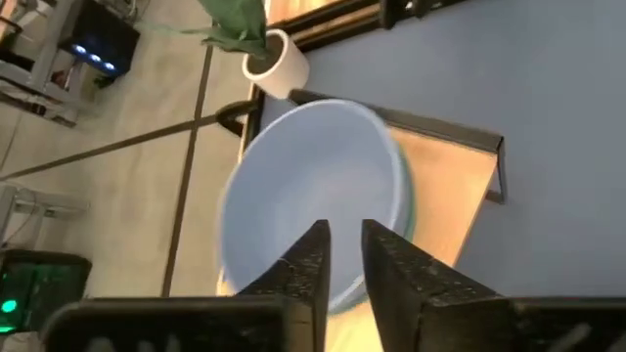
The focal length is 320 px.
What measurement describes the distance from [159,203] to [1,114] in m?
3.185

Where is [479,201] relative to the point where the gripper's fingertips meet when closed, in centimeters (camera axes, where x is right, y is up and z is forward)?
(12.8, -0.1, 15.6)

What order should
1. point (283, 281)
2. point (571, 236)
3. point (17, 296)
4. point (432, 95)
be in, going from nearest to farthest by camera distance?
1. point (283, 281)
2. point (571, 236)
3. point (432, 95)
4. point (17, 296)

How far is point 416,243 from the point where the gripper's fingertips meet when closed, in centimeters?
19.3

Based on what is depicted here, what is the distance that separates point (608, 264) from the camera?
0.313m

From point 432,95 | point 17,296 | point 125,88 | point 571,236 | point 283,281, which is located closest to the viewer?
point 283,281

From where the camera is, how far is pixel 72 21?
2405 mm

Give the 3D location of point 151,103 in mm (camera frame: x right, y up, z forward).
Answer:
(-1270, 579, 2426)

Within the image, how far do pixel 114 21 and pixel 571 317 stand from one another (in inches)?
133.27

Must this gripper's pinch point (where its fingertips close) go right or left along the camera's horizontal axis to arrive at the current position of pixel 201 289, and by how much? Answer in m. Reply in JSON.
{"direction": "left", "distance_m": 0.608}

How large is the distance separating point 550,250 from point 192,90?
7.457 ft

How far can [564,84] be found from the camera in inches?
15.03

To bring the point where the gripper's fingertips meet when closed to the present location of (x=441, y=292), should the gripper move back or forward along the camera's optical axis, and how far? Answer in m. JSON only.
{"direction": "back", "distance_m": 0.050}

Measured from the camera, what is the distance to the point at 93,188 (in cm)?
249.5

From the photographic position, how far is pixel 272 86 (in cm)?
55.0

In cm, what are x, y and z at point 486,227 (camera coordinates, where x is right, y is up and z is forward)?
(20.8, -6.0, 38.4)

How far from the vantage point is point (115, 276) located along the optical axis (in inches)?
79.69

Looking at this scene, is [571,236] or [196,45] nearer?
[571,236]

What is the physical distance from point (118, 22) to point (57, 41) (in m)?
0.485

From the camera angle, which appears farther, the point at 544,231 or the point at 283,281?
the point at 544,231

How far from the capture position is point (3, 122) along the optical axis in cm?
356.4

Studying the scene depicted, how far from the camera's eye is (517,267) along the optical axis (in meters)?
0.354

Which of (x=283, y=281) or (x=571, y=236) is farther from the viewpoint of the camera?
(x=571, y=236)

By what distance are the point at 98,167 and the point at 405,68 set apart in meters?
2.812

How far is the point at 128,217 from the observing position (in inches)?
84.20

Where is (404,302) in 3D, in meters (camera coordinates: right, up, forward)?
(0.019, -0.026, 0.067)

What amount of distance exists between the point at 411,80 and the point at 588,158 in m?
0.247
